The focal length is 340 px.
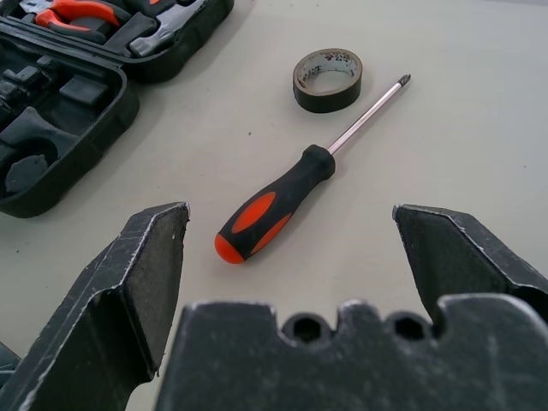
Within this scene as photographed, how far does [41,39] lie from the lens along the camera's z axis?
316 mm

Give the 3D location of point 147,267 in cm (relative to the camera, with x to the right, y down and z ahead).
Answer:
(-2.4, 1.2, 6.8)

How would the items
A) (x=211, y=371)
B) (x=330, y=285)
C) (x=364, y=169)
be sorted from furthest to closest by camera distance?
(x=364, y=169) → (x=330, y=285) → (x=211, y=371)

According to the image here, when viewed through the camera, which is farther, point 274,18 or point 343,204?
point 274,18

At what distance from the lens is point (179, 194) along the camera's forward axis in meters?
0.239

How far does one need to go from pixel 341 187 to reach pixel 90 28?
0.954ft

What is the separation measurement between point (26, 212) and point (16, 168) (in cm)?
4.0

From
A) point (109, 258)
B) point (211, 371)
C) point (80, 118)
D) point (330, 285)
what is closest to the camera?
point (211, 371)

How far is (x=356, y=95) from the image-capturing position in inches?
9.88

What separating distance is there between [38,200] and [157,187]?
83mm

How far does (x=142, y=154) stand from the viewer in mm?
264

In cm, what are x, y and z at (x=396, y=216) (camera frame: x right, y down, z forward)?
(3.8, 0.3, 10.0)

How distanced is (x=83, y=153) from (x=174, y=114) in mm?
77

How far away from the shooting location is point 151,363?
0.219ft

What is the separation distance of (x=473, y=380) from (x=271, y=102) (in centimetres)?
25.2

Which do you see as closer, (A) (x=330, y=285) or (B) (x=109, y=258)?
(B) (x=109, y=258)

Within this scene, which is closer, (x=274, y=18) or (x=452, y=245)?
(x=452, y=245)

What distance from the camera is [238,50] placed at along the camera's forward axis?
0.308m

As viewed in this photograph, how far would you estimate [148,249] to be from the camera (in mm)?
69

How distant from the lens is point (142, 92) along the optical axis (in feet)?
0.992

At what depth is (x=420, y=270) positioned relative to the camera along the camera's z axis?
88 millimetres

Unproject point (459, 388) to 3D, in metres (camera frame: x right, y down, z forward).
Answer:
(0.022, 0.022, 0.040)

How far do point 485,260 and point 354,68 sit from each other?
223mm
